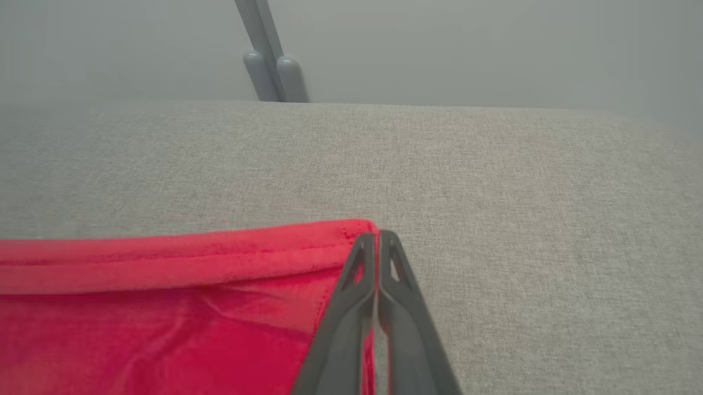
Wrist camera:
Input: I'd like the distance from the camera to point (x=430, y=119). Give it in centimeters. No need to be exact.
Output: 26
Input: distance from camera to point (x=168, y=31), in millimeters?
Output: 549
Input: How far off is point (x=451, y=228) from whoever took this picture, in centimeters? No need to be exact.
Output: 19
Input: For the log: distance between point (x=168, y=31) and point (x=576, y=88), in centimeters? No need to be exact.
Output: 67
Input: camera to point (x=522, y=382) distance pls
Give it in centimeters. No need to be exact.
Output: 14
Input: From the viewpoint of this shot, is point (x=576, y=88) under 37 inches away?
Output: Yes
